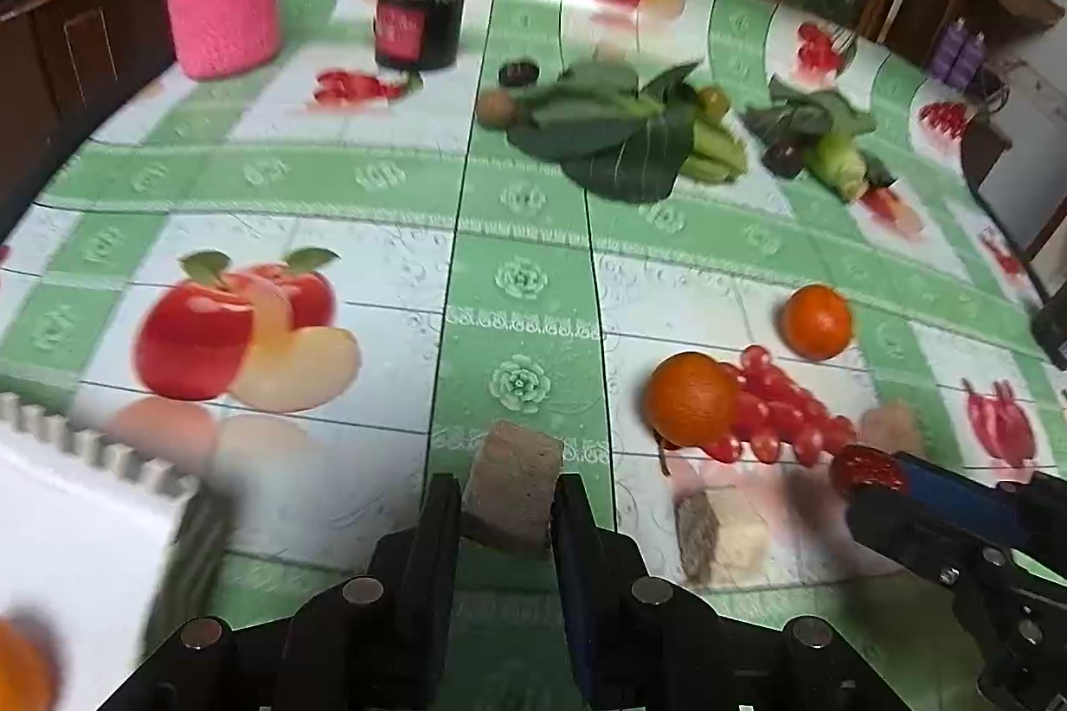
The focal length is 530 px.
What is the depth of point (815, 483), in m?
0.171
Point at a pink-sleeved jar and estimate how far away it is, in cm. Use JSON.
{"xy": [220, 4], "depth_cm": 24.2}
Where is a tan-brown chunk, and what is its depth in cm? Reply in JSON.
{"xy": [514, 497], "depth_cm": 10.6}
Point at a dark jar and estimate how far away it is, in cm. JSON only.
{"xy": [421, 22], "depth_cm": 27.8}
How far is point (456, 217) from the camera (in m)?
0.224
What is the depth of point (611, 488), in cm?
16.2
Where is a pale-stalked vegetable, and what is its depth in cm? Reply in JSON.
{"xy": [830, 147], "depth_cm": 29.0}
